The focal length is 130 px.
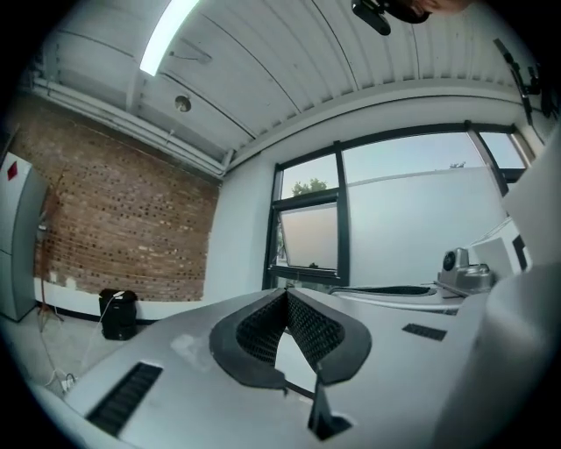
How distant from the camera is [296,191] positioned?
1.669 metres

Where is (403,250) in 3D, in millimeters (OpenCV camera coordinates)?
(966, 221, 851)

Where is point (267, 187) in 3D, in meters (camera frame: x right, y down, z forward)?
(-0.220, -0.484, 1.741)

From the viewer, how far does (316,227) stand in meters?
1.529

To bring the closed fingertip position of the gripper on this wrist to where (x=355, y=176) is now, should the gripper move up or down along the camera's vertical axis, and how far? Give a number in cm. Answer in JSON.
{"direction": "up", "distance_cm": 53.6}

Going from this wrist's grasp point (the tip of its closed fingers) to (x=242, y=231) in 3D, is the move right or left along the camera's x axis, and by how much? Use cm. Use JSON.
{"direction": "left", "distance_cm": 50.8}

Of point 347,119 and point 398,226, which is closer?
point 398,226

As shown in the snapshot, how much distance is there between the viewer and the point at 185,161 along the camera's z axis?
1792 millimetres

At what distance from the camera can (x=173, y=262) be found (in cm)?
156.1

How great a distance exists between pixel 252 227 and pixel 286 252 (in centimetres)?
61.9

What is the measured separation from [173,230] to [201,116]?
1661mm

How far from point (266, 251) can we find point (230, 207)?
89.8 centimetres

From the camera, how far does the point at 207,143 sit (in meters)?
1.848

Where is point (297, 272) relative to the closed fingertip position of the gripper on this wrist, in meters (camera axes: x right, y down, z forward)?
(0.128, 0.447, 1.188)

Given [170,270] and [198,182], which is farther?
[198,182]

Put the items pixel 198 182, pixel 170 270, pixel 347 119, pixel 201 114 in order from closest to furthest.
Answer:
pixel 347 119, pixel 201 114, pixel 170 270, pixel 198 182

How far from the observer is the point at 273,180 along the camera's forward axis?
6.042 feet

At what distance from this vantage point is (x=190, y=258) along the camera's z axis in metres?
1.776

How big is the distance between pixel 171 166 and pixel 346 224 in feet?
8.280

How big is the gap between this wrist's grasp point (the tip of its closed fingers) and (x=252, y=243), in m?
1.384

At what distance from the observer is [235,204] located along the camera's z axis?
1819mm

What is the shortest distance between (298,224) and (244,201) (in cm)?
77.5

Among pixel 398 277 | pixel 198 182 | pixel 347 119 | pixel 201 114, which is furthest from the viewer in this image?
pixel 198 182

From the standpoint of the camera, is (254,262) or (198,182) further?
(198,182)

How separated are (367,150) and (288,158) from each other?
1.049 meters

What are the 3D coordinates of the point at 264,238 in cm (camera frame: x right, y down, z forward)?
(-24.1, 18.1, 159.2)

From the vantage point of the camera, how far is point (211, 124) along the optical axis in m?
1.509
